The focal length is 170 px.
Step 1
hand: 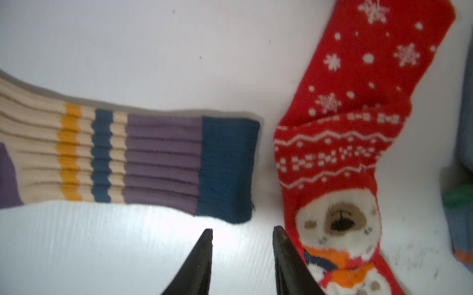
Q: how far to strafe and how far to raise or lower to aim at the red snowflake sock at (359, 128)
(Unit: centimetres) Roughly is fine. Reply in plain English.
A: To face the red snowflake sock at (359, 128) head-on, the hand should translate 9 cm to the right and 5 cm up.
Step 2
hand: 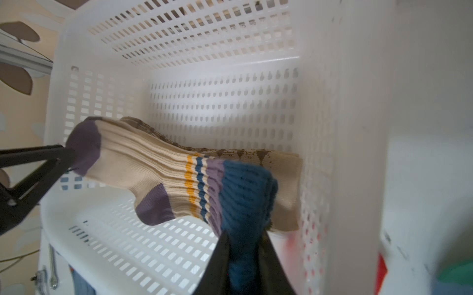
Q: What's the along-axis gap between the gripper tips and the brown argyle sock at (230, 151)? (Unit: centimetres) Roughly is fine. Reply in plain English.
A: The forward distance from the fingertips along the gripper's axis to the brown argyle sock at (230, 151) is 11 cm.
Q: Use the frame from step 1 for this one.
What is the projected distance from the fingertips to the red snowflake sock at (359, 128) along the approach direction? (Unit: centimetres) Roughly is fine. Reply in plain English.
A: Projected onto the approach axis, the distance from the fingertips to the red snowflake sock at (359, 128) comes to 5 cm.
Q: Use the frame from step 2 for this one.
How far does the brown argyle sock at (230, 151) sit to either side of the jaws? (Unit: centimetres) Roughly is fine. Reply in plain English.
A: To line the gripper up with the brown argyle sock at (230, 151), it needs to move 1 cm to the left.
